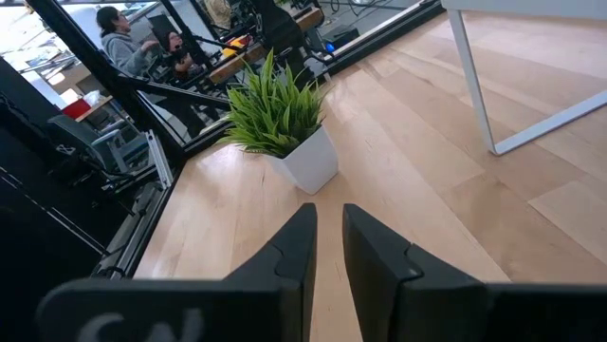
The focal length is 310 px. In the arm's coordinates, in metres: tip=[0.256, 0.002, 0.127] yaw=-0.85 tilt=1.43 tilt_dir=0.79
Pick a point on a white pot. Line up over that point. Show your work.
White pot: pixel (308, 166)
Going straight down, the gripper lands: below the image
Gap right in the image ≈ -0.057 m
Gap up in the image ≈ 0.249 m
Image right, in the arm's axes = (cos(yaw), sin(yaw)) = (cos(-0.85), sin(-0.85)) = (0.660, -0.751)
Image up, in the arm's axes = (-sin(yaw), cos(yaw)) = (0.751, 0.660)
Move = gap right × image right + gap up × image up = -0.057 × (0.660, -0.751) + 0.249 × (0.751, 0.660) = (0.149, 0.207) m
New position = tip + move = (0.256, 0.002) + (0.149, 0.207) = (0.405, 0.209) m
Length of the move = √(0.149² + 0.207²) = 0.255 m
Lined up before the move (within 0.02 m)? 0.255 ≥ 0.02, so no
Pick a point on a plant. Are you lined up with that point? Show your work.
Plant: pixel (275, 112)
Going straight down, the gripper lands: below the image
Gap right in the image ≈ -0.061 m
Gap up in the image ≈ 0.262 m
Image right, in the arm's axes = (cos(yaw), sin(yaw)) = (cos(-0.85), sin(-0.85)) = (0.660, -0.751)
Image up, in the arm's axes = (-sin(yaw), cos(yaw)) = (0.751, 0.660)
Move = gap right × image right + gap up × image up = -0.061 × (0.660, -0.751) + 0.262 × (0.751, 0.660) = (0.157, 0.219) m
New position = tip + move = (0.256, 0.002) + (0.157, 0.219) = (0.413, 0.221) m
Length of the move = √(0.157² + 0.219²) = 0.269 m
Lined up (within 0.02 m)? 0.269 ≥ 0.02, so no
